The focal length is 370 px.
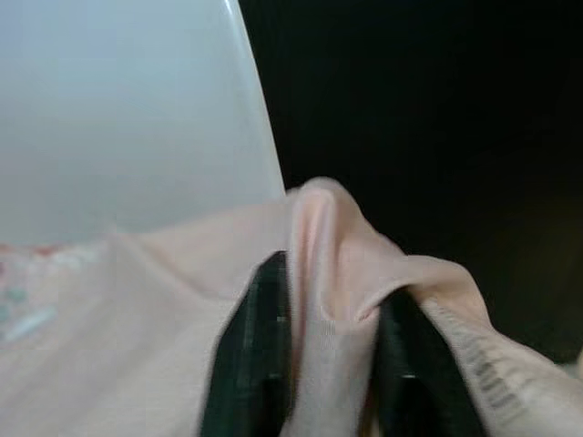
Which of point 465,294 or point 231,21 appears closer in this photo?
point 465,294

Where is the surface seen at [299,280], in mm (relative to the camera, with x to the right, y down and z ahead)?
(2, 16, 86)

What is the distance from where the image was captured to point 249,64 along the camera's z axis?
39.7cm

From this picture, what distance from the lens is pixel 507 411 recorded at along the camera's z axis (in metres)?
0.071

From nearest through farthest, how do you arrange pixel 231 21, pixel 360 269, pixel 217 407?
pixel 217 407 → pixel 360 269 → pixel 231 21

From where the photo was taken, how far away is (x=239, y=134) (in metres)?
0.399

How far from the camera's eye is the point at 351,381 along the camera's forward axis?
7.5 cm

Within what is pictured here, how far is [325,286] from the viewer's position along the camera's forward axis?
0.084 m

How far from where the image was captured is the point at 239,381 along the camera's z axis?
66 mm

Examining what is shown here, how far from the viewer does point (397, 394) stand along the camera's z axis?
0.067 meters

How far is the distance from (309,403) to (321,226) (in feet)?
0.139

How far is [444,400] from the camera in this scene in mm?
65

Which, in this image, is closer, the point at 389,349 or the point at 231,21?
the point at 389,349

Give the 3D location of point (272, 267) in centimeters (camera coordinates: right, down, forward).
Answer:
(-0.5, 1.3, 8.9)

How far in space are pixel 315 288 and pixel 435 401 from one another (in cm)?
3.2

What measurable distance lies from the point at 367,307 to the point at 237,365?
0.029 meters

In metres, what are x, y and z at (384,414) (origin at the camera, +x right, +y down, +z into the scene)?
(0.018, 0.039, 0.071)

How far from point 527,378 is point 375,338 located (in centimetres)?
3.2

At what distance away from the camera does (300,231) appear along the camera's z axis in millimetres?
96

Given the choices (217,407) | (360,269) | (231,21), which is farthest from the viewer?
(231,21)

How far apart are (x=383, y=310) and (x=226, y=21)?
1.324ft
